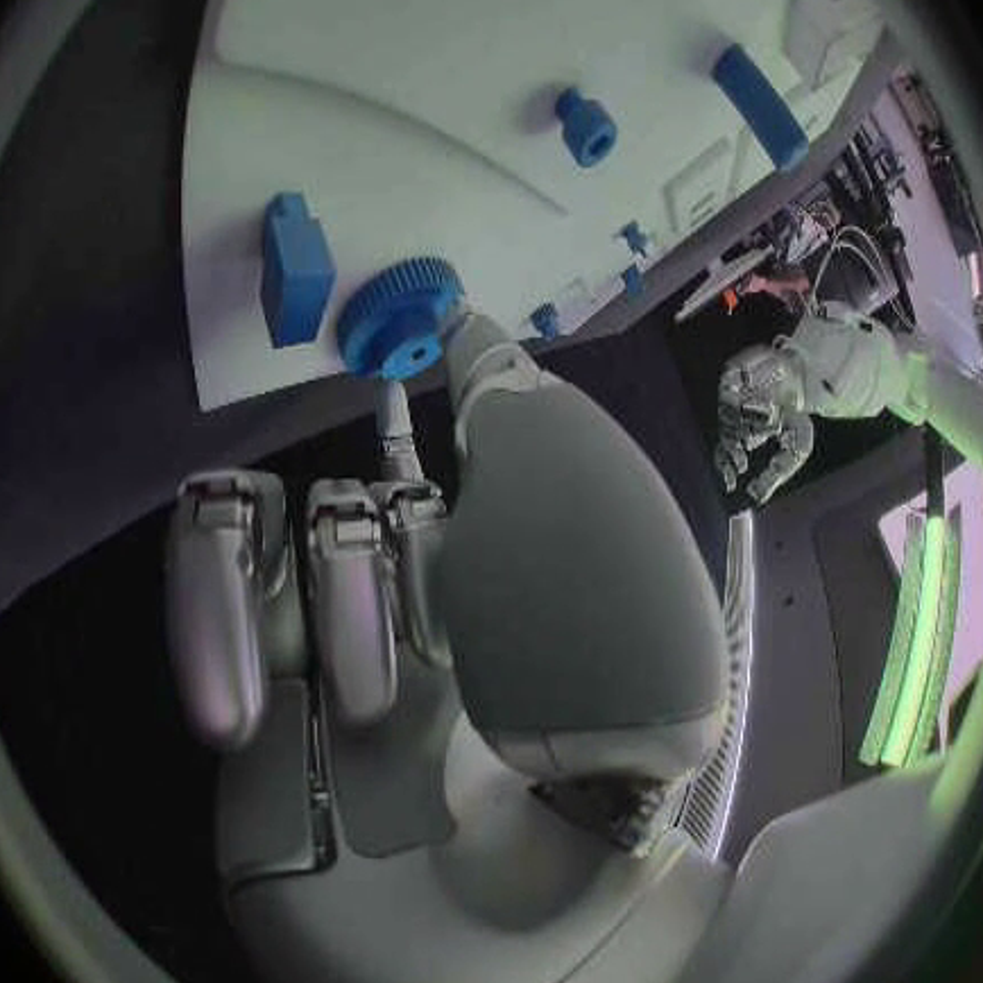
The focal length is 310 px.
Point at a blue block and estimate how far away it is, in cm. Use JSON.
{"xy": [300, 270], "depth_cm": 5.3}
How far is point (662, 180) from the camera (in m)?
0.132
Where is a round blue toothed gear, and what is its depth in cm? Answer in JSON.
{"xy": [390, 327], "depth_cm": 10.9}
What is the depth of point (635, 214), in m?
0.158
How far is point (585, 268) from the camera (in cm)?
20.3
